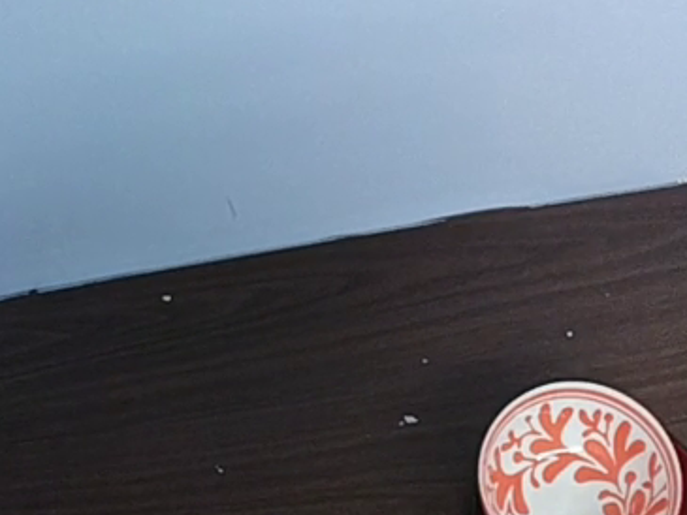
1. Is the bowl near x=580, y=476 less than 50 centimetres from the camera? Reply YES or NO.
YES
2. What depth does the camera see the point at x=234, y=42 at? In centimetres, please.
The point at x=234, y=42 sits 39.9 centimetres from the camera.
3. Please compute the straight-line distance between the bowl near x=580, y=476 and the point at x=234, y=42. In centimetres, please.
A straight line from the bowl near x=580, y=476 to the point at x=234, y=42 would be 34.9 centimetres long.
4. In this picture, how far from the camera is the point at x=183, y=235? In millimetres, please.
The camera sees the point at x=183, y=235 at a depth of 505 millimetres.
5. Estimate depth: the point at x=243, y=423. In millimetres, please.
In this image, the depth of the point at x=243, y=423 is roughly 408 millimetres.
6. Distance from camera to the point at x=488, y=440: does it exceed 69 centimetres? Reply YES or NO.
NO
